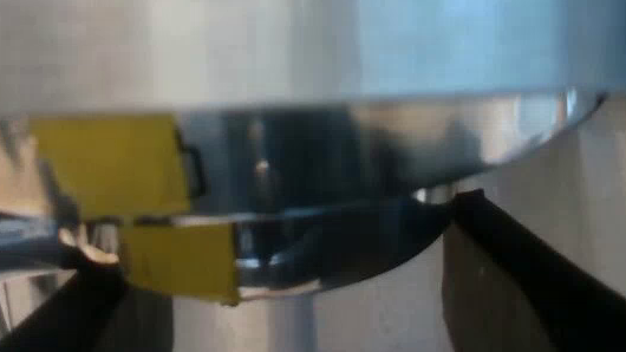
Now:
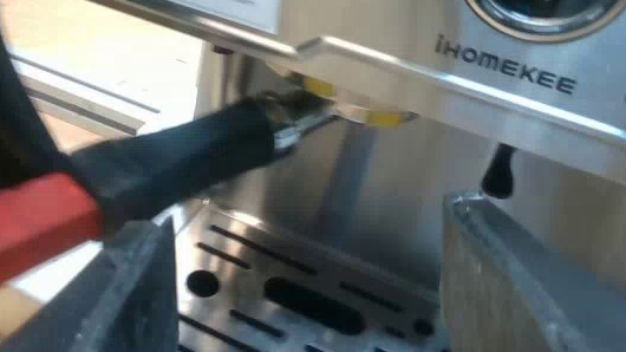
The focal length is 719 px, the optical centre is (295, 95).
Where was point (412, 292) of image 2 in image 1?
out of view
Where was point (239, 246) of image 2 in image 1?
out of view
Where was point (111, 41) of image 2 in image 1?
out of view
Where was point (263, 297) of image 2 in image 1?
out of view
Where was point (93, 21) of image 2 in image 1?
out of view
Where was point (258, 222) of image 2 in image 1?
out of view
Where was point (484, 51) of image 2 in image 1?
out of view
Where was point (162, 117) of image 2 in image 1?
out of view
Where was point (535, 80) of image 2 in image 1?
out of view
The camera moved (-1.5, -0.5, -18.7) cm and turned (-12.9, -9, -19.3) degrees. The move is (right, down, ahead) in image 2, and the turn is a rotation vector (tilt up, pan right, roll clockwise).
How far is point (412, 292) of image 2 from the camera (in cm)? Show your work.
In image 1: out of view, so can't triangulate
Depth by eye ~ 39.1 cm
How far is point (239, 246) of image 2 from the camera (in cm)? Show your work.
In image 1: out of view, so can't triangulate
Depth by eye ~ 40.1 cm
